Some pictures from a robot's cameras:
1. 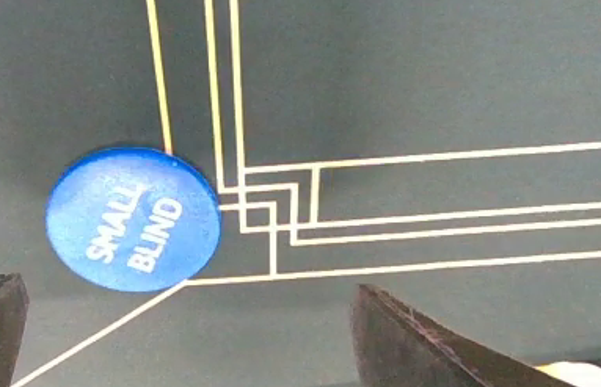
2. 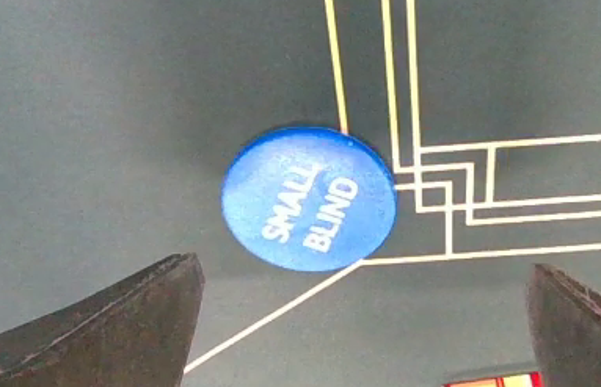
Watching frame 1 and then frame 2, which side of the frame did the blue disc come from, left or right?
left
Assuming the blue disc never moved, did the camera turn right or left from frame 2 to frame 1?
right
